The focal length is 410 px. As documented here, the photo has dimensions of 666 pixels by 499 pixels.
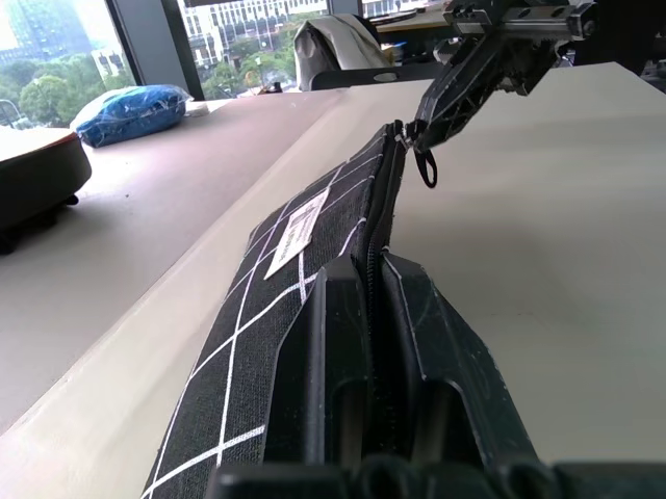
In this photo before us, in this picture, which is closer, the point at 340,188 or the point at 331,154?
the point at 340,188

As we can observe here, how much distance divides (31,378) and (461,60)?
27.4cm

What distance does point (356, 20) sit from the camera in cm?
114.2

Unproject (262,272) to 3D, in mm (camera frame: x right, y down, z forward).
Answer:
(-29, 10, 171)

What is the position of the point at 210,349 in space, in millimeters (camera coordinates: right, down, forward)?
(-46, 38, 157)

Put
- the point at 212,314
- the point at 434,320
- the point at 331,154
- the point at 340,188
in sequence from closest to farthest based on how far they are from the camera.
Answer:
the point at 434,320
the point at 340,188
the point at 212,314
the point at 331,154

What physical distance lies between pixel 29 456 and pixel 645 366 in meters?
0.26

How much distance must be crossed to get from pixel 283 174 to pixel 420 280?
0.34 metres

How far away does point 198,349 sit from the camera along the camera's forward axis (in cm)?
20.9

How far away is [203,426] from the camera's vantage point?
124 millimetres

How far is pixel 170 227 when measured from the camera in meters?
0.34

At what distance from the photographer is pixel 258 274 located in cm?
17.4

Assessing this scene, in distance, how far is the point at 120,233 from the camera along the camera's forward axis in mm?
340

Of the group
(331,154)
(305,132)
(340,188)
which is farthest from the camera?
(305,132)

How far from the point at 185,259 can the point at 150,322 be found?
65mm

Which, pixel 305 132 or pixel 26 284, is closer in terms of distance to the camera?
pixel 26 284

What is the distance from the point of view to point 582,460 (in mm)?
137

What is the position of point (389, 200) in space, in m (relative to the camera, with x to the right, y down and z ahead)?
(0.019, -0.017, 0.142)

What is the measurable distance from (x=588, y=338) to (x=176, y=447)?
0.557 feet

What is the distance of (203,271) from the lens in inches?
10.70

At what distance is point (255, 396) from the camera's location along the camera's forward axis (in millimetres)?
115

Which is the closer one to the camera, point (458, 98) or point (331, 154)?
point (458, 98)

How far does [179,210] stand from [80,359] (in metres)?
0.17
